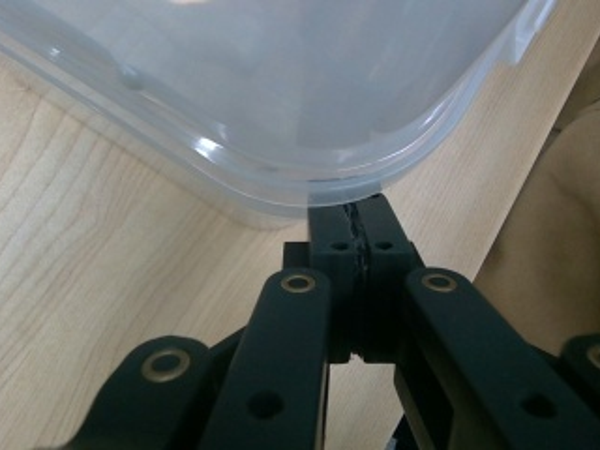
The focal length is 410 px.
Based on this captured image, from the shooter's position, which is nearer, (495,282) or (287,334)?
(287,334)

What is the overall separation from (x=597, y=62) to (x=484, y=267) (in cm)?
17.3

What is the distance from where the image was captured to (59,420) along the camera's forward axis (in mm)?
188

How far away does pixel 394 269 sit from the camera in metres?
0.09

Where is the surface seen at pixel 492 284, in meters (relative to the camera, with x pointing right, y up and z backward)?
(0.113, -0.035, -0.236)

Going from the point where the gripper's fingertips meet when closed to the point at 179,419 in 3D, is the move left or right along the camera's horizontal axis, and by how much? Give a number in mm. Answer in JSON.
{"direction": "left", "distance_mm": 23}

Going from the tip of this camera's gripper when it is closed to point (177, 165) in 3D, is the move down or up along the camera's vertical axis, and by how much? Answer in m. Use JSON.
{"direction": "up", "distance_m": 0.025}

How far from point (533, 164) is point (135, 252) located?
0.758 ft

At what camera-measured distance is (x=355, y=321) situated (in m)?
0.09

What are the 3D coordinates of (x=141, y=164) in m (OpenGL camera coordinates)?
(-0.078, 0.030, -0.204)

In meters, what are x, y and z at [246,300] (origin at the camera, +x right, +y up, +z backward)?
(-0.027, -0.038, -0.206)

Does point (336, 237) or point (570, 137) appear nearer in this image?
point (336, 237)

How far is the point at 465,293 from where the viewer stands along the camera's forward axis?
2.90 inches

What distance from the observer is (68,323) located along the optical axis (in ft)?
0.63

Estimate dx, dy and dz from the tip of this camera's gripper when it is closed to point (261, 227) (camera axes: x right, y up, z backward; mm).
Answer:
(-28, -6, -102)

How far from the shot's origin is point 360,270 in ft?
0.30

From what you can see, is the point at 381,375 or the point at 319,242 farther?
the point at 381,375

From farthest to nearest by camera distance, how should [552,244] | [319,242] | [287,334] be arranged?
1. [552,244]
2. [319,242]
3. [287,334]

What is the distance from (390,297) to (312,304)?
0.02 meters

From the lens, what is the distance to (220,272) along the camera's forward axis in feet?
0.67

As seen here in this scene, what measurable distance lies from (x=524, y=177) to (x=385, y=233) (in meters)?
0.18

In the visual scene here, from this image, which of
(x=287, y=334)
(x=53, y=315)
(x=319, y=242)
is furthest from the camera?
(x=53, y=315)

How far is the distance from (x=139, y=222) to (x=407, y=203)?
0.14 m

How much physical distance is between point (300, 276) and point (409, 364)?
2.8 cm

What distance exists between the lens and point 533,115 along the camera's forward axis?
24.2cm

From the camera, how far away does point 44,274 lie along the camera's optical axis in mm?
193

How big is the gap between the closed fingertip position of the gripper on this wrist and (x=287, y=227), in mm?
106
